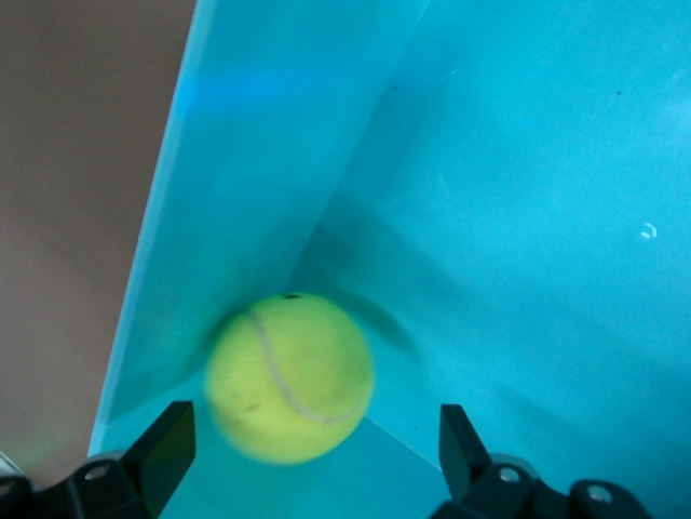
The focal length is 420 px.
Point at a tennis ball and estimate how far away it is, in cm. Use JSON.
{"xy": [288, 375], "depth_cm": 14.7}
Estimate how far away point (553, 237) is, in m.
0.15
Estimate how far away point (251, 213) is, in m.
0.14
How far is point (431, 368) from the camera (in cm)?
19.3
